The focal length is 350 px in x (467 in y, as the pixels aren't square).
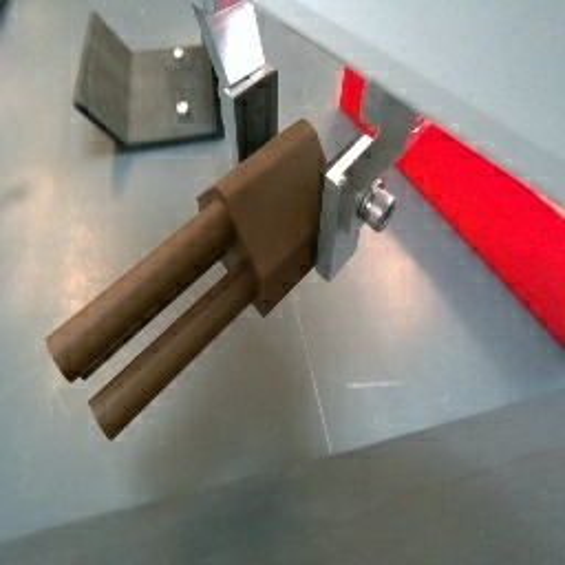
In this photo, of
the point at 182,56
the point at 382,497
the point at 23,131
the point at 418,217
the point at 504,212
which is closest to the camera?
the point at 382,497

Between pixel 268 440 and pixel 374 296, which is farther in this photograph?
pixel 374 296

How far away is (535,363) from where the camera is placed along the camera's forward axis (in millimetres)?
194

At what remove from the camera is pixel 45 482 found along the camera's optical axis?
157mm

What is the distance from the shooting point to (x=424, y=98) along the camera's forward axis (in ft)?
0.229

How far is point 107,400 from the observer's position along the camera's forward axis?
0.108 m

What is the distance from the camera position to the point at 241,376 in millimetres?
185

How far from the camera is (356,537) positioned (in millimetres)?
112

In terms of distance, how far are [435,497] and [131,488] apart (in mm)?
129

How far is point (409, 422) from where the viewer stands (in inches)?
6.90

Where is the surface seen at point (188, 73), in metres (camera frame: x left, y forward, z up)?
(0.082, 0.320, 0.146)

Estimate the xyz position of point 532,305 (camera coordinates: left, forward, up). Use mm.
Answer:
(-156, 208, -11)

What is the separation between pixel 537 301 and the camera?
0.204 m

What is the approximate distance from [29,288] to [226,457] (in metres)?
0.147

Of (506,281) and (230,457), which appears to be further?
(506,281)

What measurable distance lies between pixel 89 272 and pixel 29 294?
0.034 meters

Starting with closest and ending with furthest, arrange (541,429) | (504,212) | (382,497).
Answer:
1. (382,497)
2. (541,429)
3. (504,212)

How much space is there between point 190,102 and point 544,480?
0.297m

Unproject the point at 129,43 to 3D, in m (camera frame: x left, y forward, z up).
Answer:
(0.156, 0.363, 0.191)

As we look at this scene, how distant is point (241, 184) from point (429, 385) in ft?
0.439

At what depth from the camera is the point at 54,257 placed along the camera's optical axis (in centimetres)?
22.1

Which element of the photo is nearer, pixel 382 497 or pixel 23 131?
pixel 382 497

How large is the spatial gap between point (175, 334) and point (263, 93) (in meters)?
0.082
